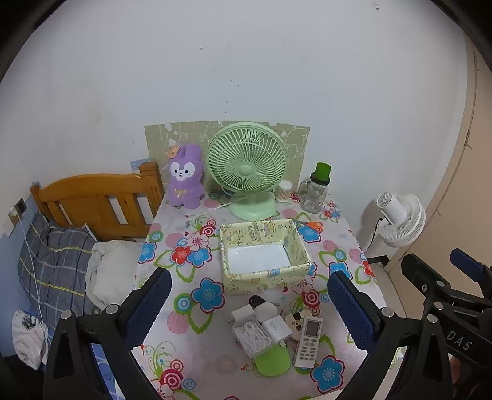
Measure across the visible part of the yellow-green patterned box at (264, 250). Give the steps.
True size ≈ 17.5 cm
Edge pixels: (262, 220), (268, 288)
Size in pixels = √((268 − 262)² + (288 − 220)²) = 68 px
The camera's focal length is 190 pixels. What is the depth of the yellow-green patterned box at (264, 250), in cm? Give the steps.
Depth = focal length × true size / size in pixels = 190 × 17.5 / 68 = 48.9 cm
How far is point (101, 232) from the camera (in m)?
0.808
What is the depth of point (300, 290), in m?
0.452
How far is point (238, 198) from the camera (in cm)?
69.2
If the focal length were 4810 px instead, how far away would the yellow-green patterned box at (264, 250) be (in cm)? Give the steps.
Depth = focal length × true size / size in pixels = 4810 × 17.5 / 68 = 1237.9 cm
